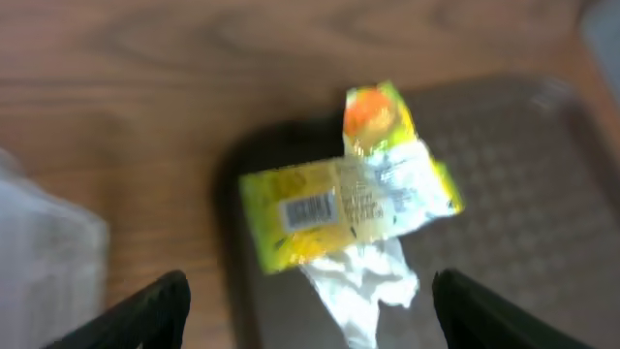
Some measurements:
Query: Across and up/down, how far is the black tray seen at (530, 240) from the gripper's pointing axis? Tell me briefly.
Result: Shift 16.1 cm to the right and 7.3 cm down.
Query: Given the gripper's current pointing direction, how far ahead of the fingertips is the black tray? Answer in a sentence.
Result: The black tray lies ahead of the gripper tips, along the gripper axis, by 11.5 cm.
